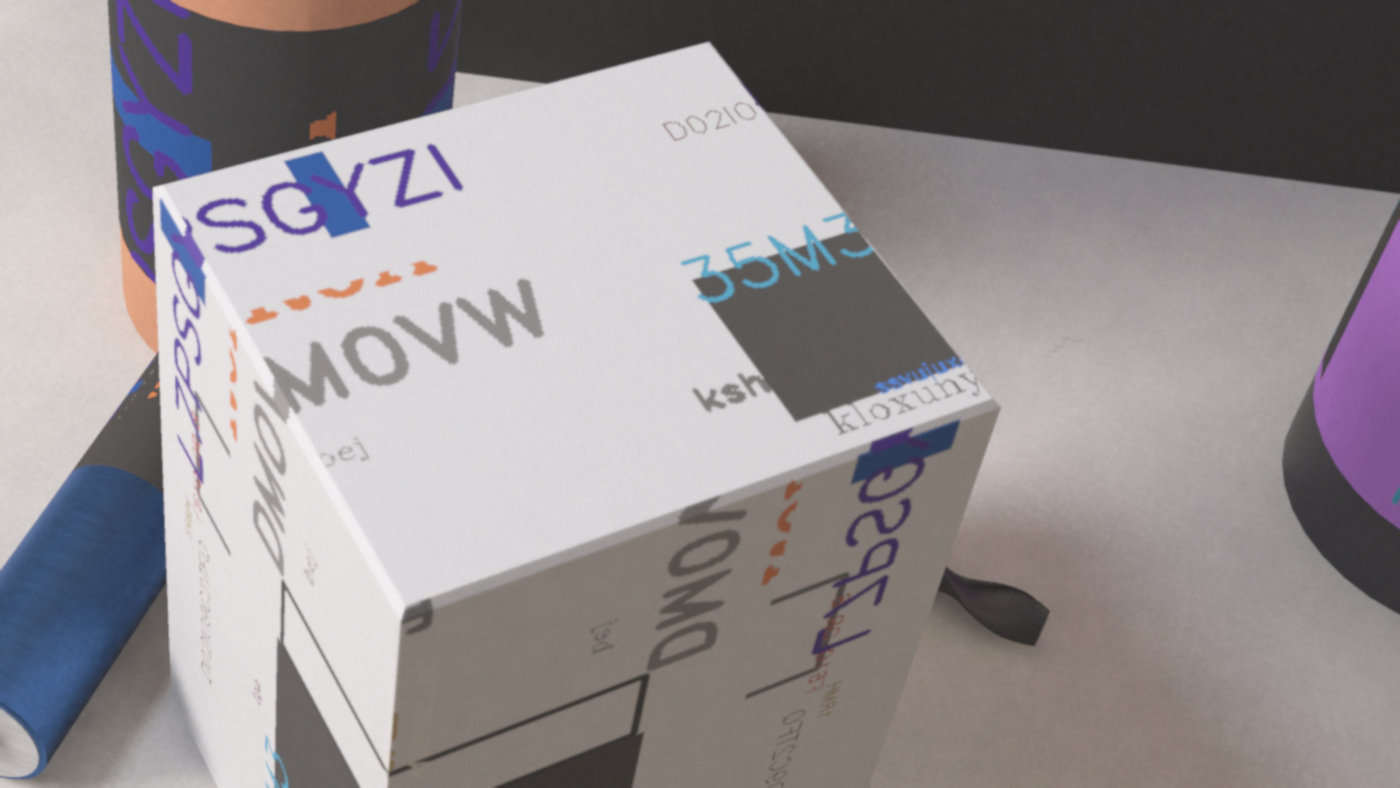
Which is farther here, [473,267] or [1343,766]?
[1343,766]

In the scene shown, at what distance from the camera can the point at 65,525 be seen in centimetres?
30.7

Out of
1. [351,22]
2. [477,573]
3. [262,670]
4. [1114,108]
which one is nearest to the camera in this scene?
[477,573]

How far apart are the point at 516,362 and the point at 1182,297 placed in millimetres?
181

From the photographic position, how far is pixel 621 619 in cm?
23.5

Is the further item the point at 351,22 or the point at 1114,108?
the point at 1114,108

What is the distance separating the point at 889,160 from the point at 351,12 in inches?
4.99

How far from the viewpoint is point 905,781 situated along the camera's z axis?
0.320 meters

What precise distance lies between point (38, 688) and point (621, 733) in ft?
0.270

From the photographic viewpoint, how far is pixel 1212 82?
0.398m

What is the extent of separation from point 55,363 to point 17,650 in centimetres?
6.6

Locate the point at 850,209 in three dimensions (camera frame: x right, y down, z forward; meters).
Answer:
(0.024, -0.030, 0.393)

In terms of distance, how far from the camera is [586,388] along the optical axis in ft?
0.773

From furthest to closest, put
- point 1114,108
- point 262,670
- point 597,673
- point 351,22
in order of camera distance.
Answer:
point 1114,108, point 351,22, point 262,670, point 597,673

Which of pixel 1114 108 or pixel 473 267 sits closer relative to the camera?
pixel 473 267

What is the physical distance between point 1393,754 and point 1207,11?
12.3cm

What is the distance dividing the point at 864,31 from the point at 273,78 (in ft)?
0.395

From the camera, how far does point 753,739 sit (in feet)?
0.881

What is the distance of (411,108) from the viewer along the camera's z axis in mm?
319

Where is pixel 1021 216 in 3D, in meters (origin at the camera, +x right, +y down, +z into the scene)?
(0.053, -0.029, 0.397)

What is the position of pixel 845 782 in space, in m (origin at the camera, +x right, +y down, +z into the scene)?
(0.017, 0.046, 0.290)

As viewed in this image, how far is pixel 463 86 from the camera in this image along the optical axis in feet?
1.311

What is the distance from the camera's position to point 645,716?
0.252 m
